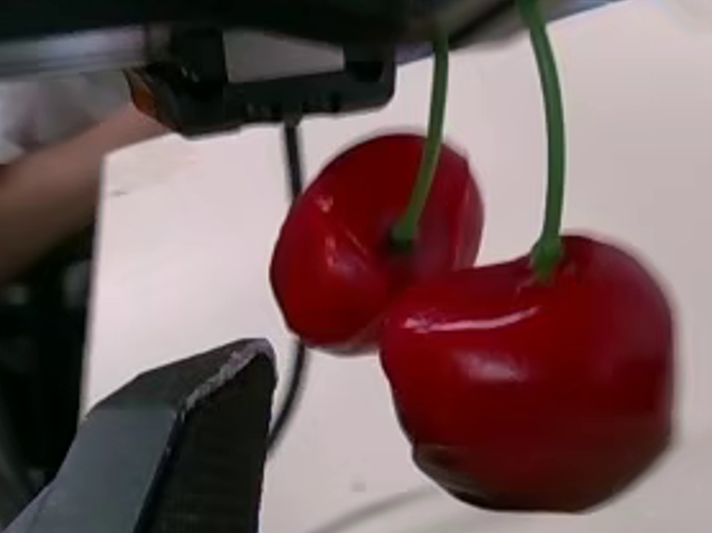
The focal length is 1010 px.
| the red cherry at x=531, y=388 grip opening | 27 mm. |
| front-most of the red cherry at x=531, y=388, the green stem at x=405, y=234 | The red cherry. |
